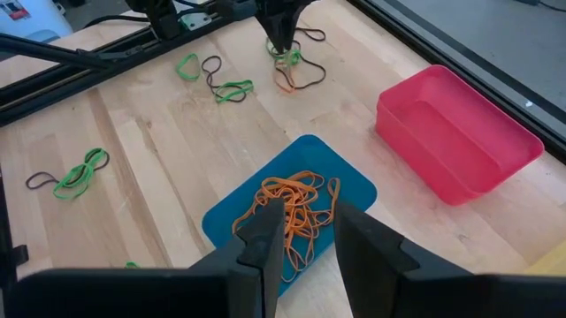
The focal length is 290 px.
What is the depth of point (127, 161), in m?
0.457
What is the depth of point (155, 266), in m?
0.376
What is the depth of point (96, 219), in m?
0.413
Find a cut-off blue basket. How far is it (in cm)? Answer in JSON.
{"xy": [307, 155], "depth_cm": 40.7}
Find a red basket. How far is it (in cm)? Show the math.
Position in the image: (464, 146)
Opposite edges: (414, 169), (486, 100)
Size in pixels = √((486 − 414)² + (169 − 100)²) = 100 px
Actual size ≈ 13.7 cm
Depth = focal length × actual size ÷ size in pixels = 290 × 13.7 ÷ 100 = 39.7 cm
